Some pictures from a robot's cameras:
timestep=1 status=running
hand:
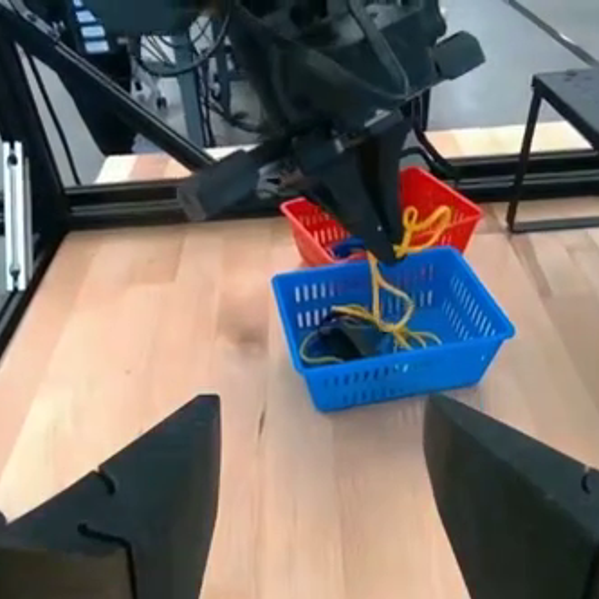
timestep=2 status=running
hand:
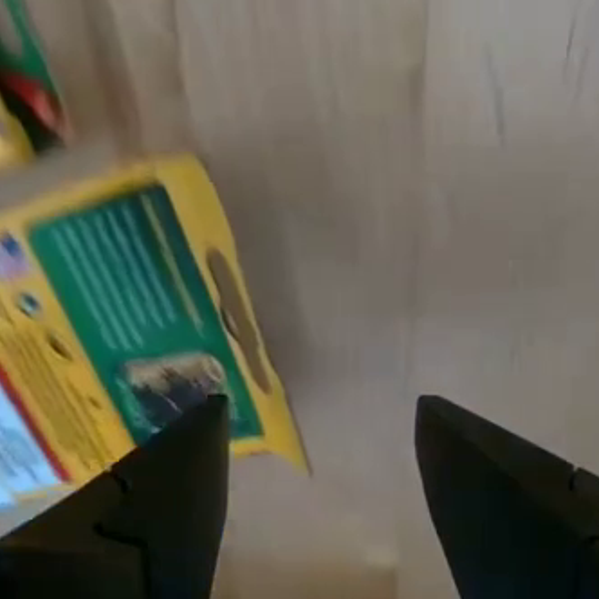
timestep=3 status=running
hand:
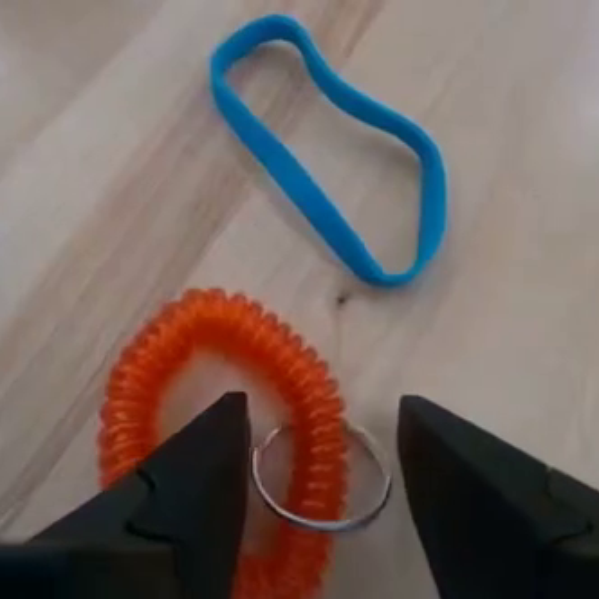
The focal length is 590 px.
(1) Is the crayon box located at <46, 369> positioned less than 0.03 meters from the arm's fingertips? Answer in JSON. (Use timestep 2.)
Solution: {"value": false}
